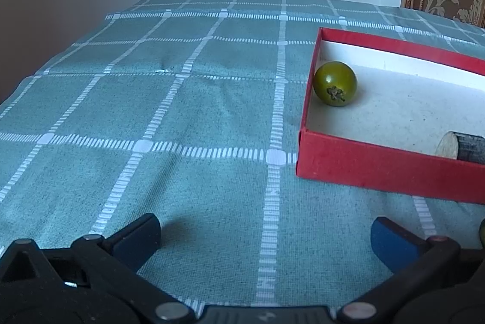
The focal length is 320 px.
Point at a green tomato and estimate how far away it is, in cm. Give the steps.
Location: (333, 79)
Edges: (335, 61), (335, 106)
Size in the image = 106 - 61 = 45 px
Physical size ≈ 3.4 cm
Distance = focal length × physical size / size in the image = 320 × 3.4 / 45 = 24.2 cm
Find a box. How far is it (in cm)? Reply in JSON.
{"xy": [417, 93], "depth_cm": 27.6}
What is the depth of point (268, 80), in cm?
28.7
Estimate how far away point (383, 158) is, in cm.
16.2
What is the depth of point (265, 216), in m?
0.166
